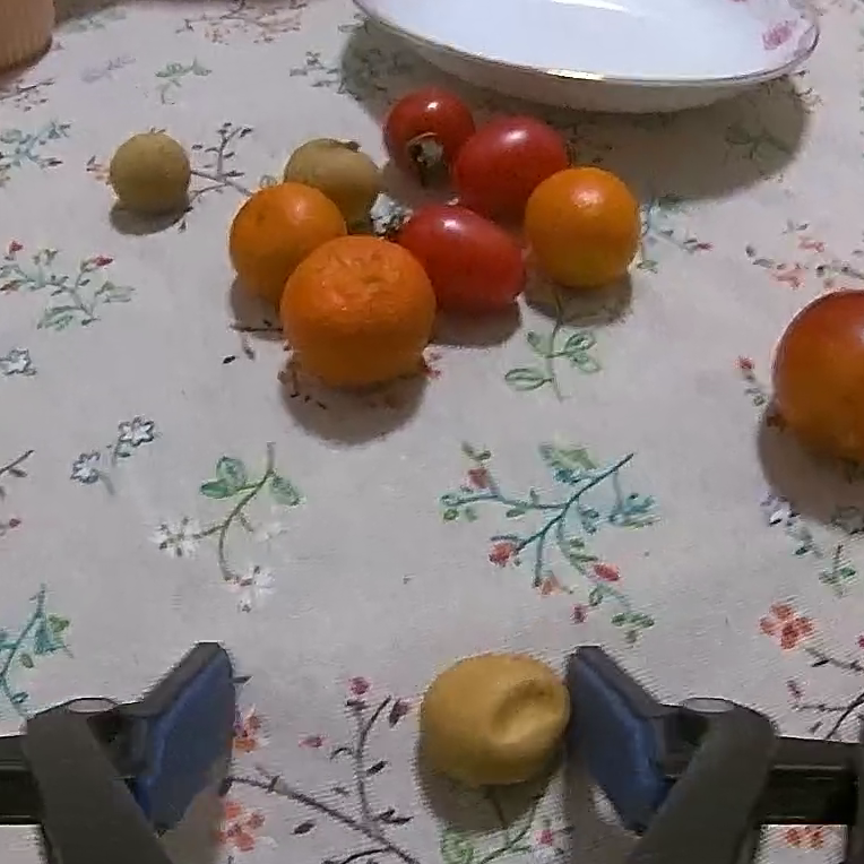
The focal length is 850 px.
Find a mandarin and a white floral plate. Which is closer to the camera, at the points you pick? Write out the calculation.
Mandarin: at (360, 302), depth ~ 18.4 cm
White floral plate: at (586, 7), depth ~ 31.2 cm
Comparison: 18.4 < 31.2
Closer: mandarin
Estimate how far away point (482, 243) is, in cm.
20.6
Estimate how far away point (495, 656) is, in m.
0.15
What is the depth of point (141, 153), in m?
0.23
